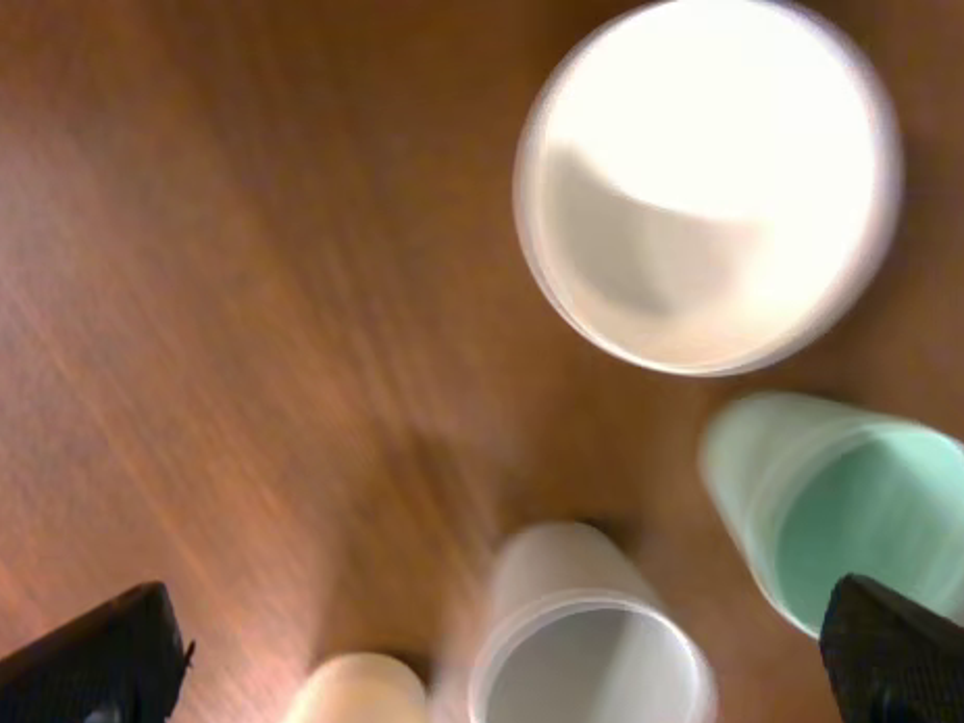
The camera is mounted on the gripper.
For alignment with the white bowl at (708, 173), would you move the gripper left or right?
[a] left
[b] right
b
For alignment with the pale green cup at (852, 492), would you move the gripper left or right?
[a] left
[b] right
b
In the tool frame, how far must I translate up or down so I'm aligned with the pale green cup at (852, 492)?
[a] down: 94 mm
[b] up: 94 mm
a
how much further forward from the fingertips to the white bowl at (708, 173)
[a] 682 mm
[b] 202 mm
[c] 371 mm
b
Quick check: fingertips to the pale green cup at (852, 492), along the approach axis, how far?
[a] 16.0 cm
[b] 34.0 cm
a
